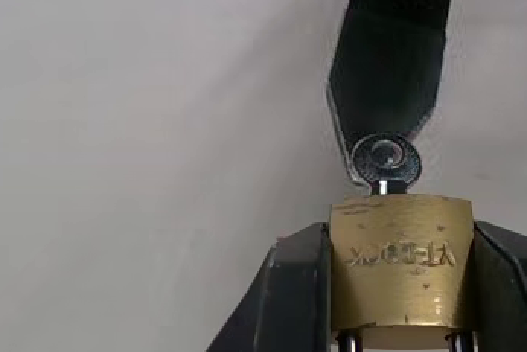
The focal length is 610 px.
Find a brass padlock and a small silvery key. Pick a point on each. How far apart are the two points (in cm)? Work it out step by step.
Brass padlock: at (402, 273), depth: about 8.7 cm
Small silvery key: at (387, 160), depth: about 10.6 cm
Gap across the image: about 1.8 cm
Depth gap = 10.6 - 8.7 = 1.9 cm
Total distance = sqrt(gap across the image^2 + depth gap^2) = sqrt(1.8^2 + 1.9^2) = 2.6 cm
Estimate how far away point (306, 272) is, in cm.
8.0
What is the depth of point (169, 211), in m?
0.212
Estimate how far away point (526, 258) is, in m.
0.079
